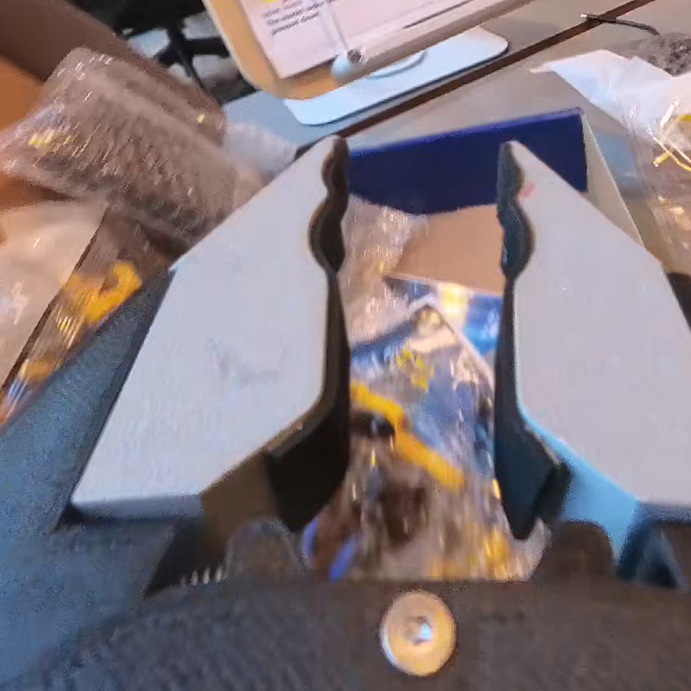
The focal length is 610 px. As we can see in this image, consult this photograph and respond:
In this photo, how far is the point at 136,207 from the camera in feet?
1.008

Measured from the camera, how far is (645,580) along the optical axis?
67mm

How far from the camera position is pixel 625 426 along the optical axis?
7.1 cm

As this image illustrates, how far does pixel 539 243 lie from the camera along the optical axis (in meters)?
0.094

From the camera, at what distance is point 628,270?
0.088 meters

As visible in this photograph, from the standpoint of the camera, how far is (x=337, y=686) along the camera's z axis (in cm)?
5.5

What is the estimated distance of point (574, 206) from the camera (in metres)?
0.101

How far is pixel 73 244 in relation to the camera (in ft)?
0.967
